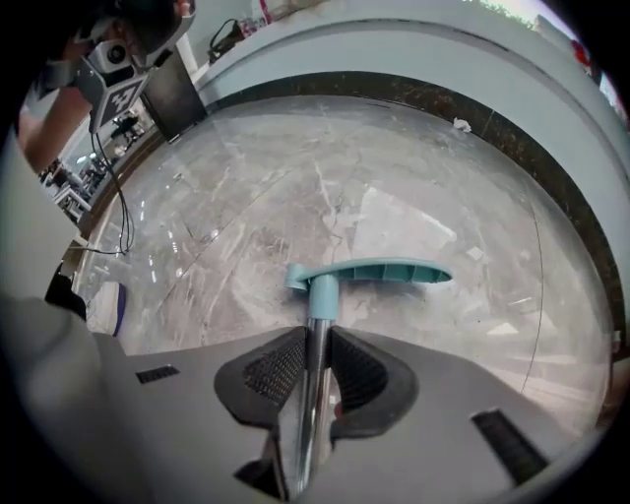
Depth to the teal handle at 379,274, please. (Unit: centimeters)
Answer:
The teal handle at 379,274 sits about 10 cm away.
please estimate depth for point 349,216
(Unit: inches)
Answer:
Looks like 6 in.
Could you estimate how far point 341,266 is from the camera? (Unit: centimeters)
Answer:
Depth: 10 cm.
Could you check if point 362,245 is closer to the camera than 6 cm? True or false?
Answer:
False
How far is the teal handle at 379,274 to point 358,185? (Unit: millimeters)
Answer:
Roughly 125 mm in a straight line.
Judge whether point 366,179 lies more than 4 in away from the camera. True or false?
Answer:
True
